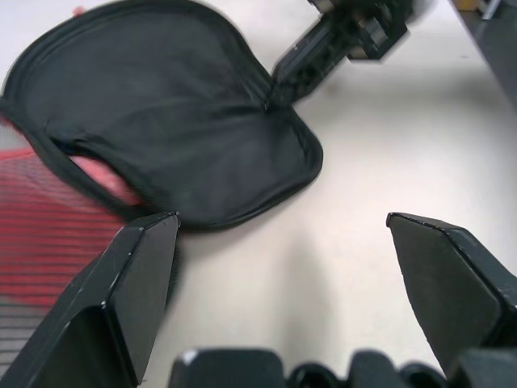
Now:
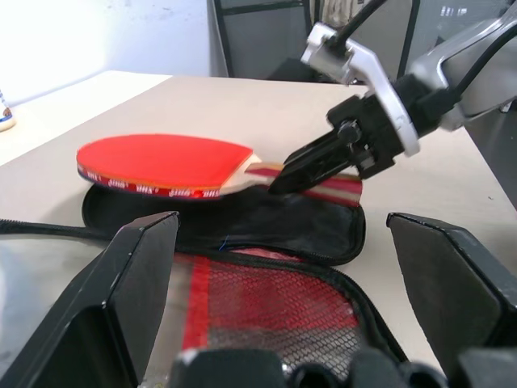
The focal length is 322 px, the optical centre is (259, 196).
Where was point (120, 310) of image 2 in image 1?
on the gripper
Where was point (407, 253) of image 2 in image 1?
on the gripper
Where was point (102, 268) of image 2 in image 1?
on the gripper
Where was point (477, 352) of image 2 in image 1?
on the gripper
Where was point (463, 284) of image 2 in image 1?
on the gripper
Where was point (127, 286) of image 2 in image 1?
on the gripper
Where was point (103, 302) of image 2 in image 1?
on the gripper
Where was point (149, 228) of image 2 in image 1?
on the gripper
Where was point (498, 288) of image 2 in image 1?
on the gripper
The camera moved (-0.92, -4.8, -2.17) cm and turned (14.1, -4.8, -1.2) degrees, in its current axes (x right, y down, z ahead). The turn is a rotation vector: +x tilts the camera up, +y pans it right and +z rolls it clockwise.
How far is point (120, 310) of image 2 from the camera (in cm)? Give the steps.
Match in image 1: it moves with the camera, so can't triangulate
Depth ≈ 6.1 cm
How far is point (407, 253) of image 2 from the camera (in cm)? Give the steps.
Match in image 1: it moves with the camera, so can't triangulate
Depth ≈ 9.4 cm
